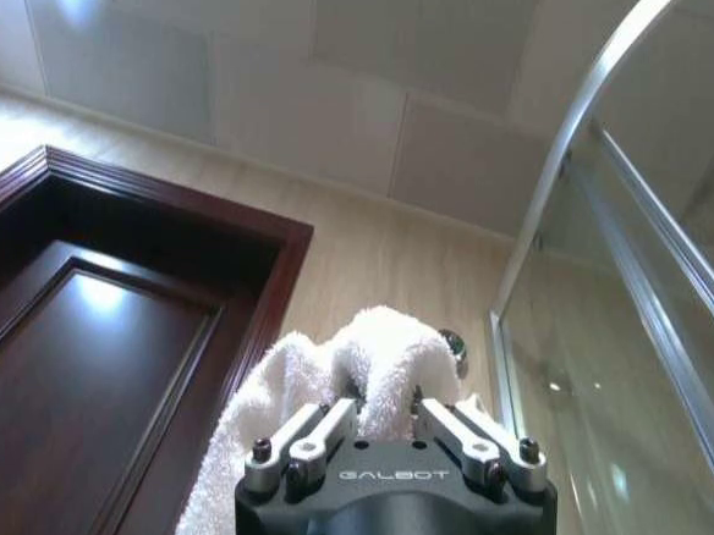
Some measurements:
From where the picture was taken, the spot at pixel column 34, row 274 is about 103.6 cm away.
By my estimate, the spot at pixel column 58, row 260 is 108.0 cm from the camera.
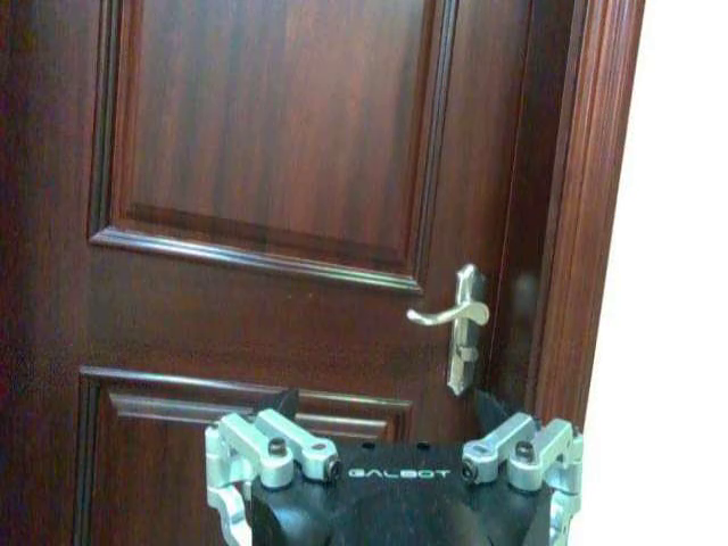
From where the picture was taken, the spot at pixel column 355, row 407 is about 52.4 cm away.
By my estimate, the spot at pixel column 317, row 366 is 51.2 cm from the camera.
